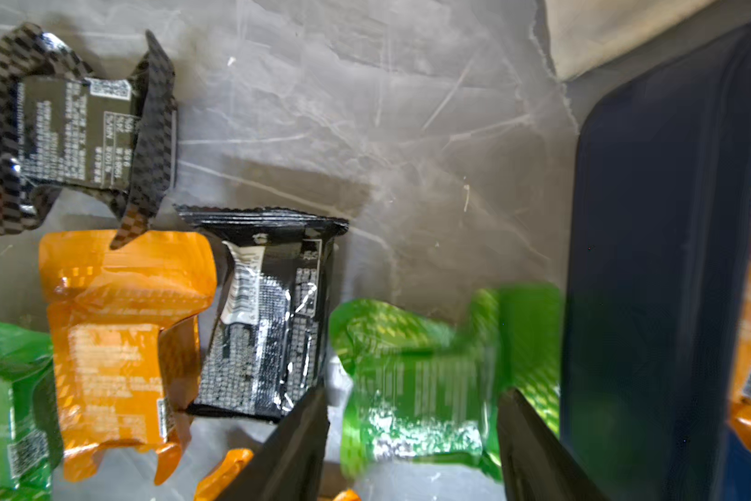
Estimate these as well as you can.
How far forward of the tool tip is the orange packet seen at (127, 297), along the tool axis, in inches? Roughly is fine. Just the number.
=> 1
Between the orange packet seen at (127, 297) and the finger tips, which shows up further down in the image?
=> the finger tips
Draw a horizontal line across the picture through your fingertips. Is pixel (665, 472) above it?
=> no
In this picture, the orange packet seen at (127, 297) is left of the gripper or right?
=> left
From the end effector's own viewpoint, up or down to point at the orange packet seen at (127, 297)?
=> up
